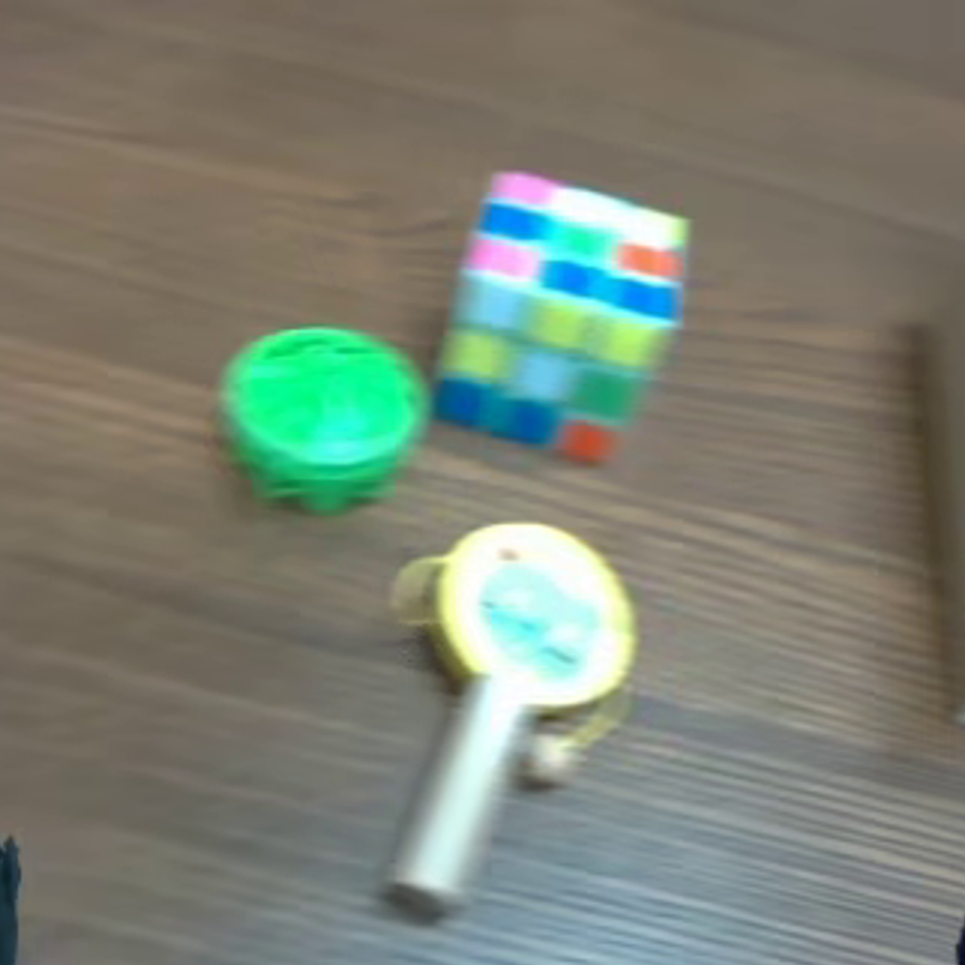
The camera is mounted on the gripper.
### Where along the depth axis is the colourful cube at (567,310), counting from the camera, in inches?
Depth: 10.3 inches.

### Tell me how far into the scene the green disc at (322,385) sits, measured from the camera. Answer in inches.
The camera is 10.5 inches from the green disc at (322,385).

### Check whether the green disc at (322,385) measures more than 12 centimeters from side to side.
no

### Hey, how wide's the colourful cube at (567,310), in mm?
Somewhere near 59 millimeters.

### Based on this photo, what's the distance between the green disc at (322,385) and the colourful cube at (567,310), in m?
Just about 0.070 meters.

